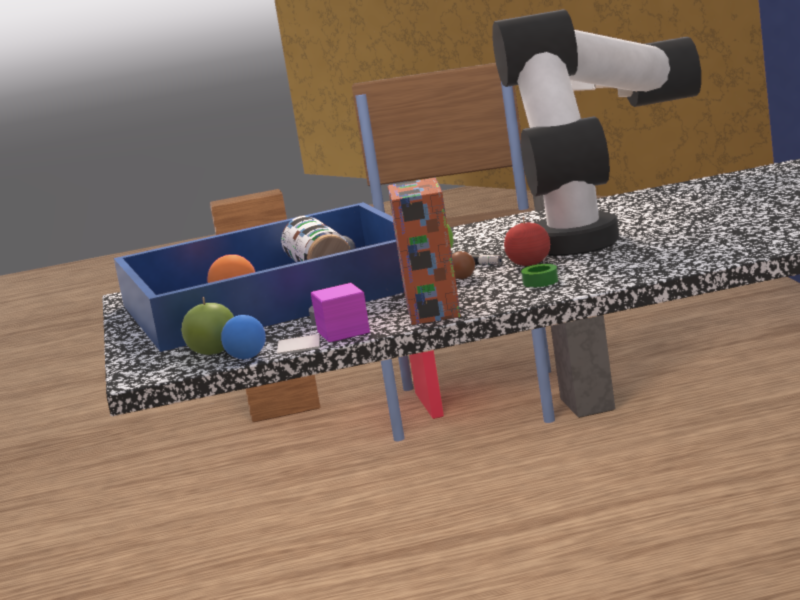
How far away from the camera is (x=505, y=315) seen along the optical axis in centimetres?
206.9

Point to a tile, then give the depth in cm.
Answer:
[298,344], 206.5 cm

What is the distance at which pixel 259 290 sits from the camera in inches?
85.48

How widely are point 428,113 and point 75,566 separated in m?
1.47

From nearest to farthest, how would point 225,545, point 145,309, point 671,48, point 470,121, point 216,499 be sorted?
point 145,309
point 671,48
point 225,545
point 216,499
point 470,121

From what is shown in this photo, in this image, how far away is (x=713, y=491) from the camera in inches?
134.25

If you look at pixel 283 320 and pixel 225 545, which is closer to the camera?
pixel 283 320

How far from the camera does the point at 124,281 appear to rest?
233.9 centimetres

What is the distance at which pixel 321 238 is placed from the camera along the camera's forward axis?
230.2cm

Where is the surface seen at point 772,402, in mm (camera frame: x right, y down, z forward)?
(902, 248, 3858)

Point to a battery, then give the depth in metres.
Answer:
(487, 259), 2.308 metres

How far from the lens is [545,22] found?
235.0 centimetres

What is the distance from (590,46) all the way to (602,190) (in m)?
3.88

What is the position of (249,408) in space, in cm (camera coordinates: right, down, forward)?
(-40.8, 29.4, 432.1)

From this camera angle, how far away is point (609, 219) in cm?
232.1

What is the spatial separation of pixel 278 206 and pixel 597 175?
6.510ft

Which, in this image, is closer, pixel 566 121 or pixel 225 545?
pixel 566 121

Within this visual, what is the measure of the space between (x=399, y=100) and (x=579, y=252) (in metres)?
1.94

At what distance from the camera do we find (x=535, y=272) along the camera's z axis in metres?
2.16
